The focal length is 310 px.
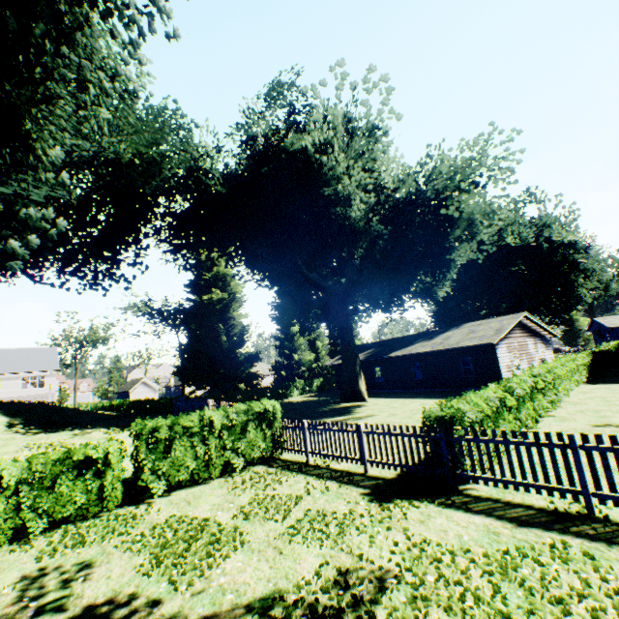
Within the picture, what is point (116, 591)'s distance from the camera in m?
5.01

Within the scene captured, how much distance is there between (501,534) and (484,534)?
27 cm

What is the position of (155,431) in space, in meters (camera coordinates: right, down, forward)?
(-4.61, 3.65, 9.24)

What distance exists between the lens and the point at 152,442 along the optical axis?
33.1 feet

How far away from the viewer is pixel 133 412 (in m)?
47.5

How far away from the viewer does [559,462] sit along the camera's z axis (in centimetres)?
811

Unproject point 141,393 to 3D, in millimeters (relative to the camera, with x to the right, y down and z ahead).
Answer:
(-33429, 16666, 61656)

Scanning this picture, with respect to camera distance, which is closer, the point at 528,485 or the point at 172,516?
the point at 528,485

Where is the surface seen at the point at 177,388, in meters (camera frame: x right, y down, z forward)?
(-29.46, 17.59, 69.06)

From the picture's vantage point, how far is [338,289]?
1105 inches

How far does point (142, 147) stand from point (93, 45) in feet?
36.7

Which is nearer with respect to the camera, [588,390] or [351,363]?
[588,390]

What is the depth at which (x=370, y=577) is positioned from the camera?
4520mm

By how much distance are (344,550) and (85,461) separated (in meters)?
7.84

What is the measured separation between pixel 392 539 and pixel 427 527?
81cm

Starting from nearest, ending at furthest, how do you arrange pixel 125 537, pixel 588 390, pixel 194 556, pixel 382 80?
pixel 194 556 → pixel 125 537 → pixel 588 390 → pixel 382 80

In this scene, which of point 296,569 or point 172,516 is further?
point 172,516

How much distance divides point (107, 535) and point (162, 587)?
118 inches

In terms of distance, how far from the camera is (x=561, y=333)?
7400 cm

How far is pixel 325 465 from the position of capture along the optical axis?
10188 mm

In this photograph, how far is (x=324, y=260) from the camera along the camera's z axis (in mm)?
31219

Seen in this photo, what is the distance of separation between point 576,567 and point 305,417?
18.0m

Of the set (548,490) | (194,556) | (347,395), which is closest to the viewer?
(194,556)
